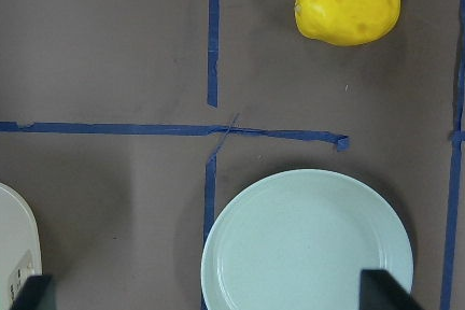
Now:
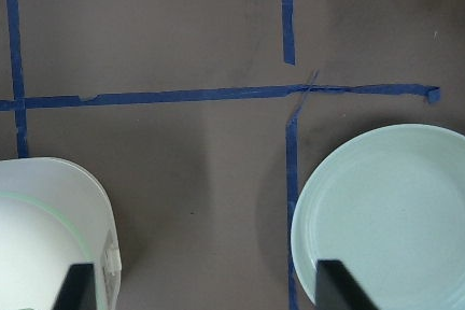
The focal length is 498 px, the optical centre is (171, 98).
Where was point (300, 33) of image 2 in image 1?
[223, 79]
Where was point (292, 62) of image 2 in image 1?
[214, 105]
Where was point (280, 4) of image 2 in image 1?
[206, 51]
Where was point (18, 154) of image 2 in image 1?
out of view
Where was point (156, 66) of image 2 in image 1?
[89, 99]
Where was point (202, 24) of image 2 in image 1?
[134, 64]
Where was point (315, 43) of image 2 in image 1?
[237, 89]
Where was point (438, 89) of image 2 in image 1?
[347, 138]
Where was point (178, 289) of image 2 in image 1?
[98, 308]
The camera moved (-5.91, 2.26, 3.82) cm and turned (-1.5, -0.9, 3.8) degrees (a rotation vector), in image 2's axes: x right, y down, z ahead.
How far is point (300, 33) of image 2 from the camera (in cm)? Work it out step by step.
Match in image 1: (223, 79)
Lens distortion: small
Corrected for the turn = (223, 79) rotated by (1.5, 0.9, -3.8) degrees = (229, 62)
Shift in x = 229 - 300 = -71 px
Pixels from centre = 229 - 171 = 58 px
Depth = (focal length * move right - pixels from centre * move ahead) / shift = (498 * (-5.91) - 58 * 3.82) / (-71) = (-2943.18 - 221.56) / (-71) = -3164.74 / (-71) = 44.6 cm
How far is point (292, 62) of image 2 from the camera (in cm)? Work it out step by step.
Match in image 1: (214, 105)
Lens distortion: small
Corrected for the turn = (214, 105) rotated by (1.5, 0.9, -3.8) degrees = (222, 89)
Shift in x = 222 - 292 = -70 px
Pixels from centre = 222 - 171 = 51 px
Depth = (focal length * move right - pixels from centre * move ahead) / shift = (498 * (-5.91) - 51 * 3.82) / (-70) = (-2943.18 - 194.82) / (-70) = -3138 / (-70) = 44.8 cm
